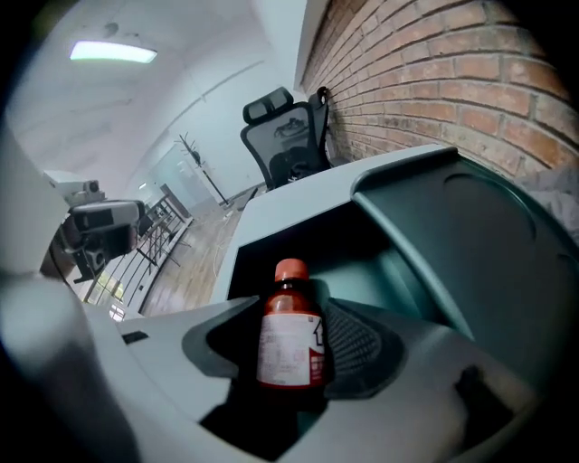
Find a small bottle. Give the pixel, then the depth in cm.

(290, 340), 7.1 centimeters

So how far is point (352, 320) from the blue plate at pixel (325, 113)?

I'd need a view that shows the blue plate, and this one doesn't.

